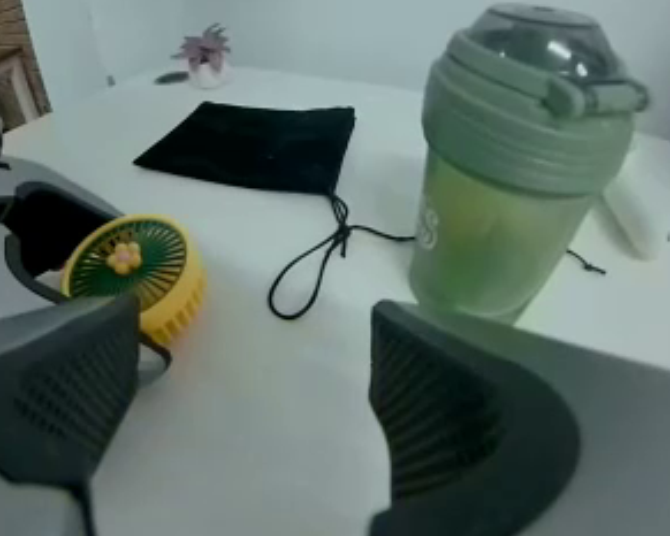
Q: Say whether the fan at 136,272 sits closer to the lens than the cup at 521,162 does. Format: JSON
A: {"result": false}
